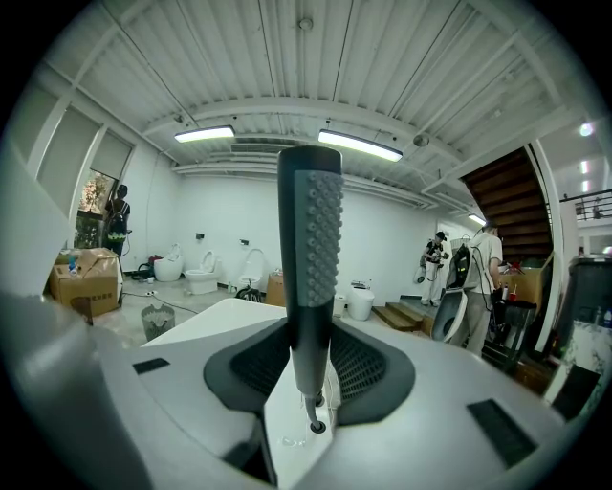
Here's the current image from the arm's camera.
Tell me the distance from the viewpoint to the spot at x=396, y=251. (in m) Answer in a sentence.
It's roughly 3.66 m from the lens.
What is the depth value of the spot at x=360, y=258? (in m) Tell me briefly.
About 3.63 m from the camera.
Please report the distance between the lens and the spot at x=342, y=150. (in m) Tell me briefly.
Roughly 2.81 m from the viewpoint.
So how far away from us is the spot at x=236, y=115 in this picture? (in m) Answer in a sentence.
It's about 2.07 m away.
Tell me the distance from the camera to the spot at x=404, y=228. (in m) Answer in a sentence.
The depth is 3.71 m.
At what distance from the camera does the spot at x=219, y=119 appear? (in m) Answer in a sentence.
The camera is 2.13 m from the spot at x=219, y=119.
Estimate depth: the spot at x=229, y=257. (in m) Tell me briefly.
Somewhere near 3.57 m.
Between the spot at x=360, y=258 and the spot at x=219, y=119, how far is it? (in m) Tell me briefly.
Straight line: 4.56 m.
